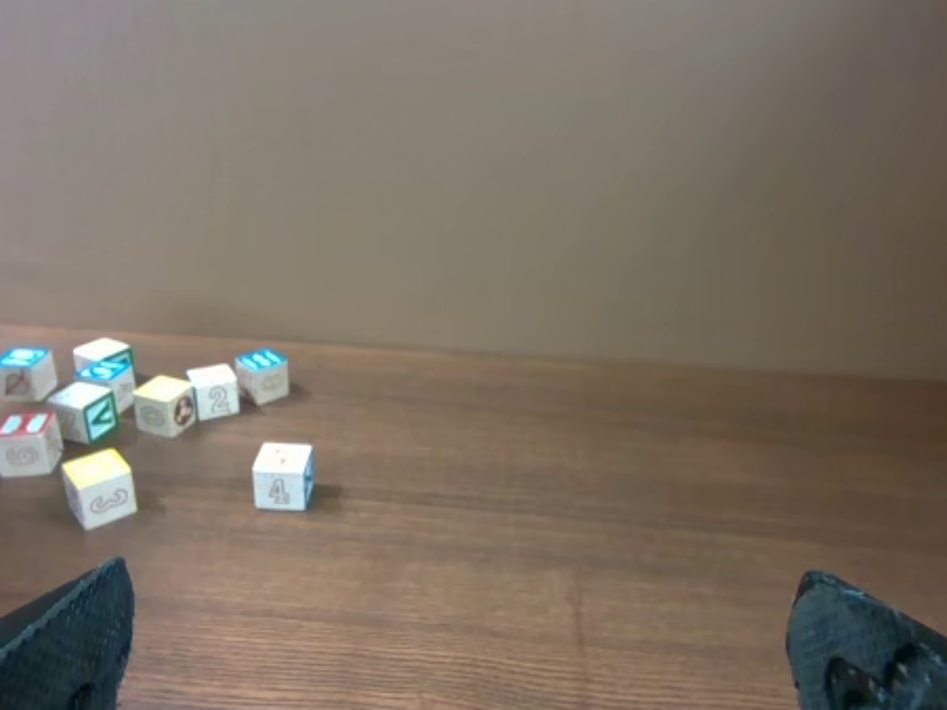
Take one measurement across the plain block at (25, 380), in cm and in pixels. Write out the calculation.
Physical span ≈ 3.9 cm
Edges: (25, 347), (25, 400)
Apparent span = 400 - 347 = 53 px
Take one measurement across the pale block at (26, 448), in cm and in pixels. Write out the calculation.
Physical span ≈ 3.8 cm
Edges: (26, 414), (26, 475)
Apparent span = 475 - 414 = 61 px
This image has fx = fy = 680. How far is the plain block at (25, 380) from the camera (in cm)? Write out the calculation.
Distance = focal length × physical span / apparent span = 680 × 3.9 / 53 = 50.0 cm
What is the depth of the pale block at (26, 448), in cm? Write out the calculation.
Distance = focal length × physical span / apparent span = 680 × 3.8 / 61 = 42.4 cm
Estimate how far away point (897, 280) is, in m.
0.612
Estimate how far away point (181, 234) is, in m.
0.601
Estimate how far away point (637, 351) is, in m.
0.643
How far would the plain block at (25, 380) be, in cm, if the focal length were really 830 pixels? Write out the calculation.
Distance = focal length × physical span / apparent span = 830 × 3.9 / 53 = 61.1 cm
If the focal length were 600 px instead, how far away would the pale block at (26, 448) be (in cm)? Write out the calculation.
Distance = focal length × physical span / apparent span = 600 × 3.8 / 61 = 37.4 cm
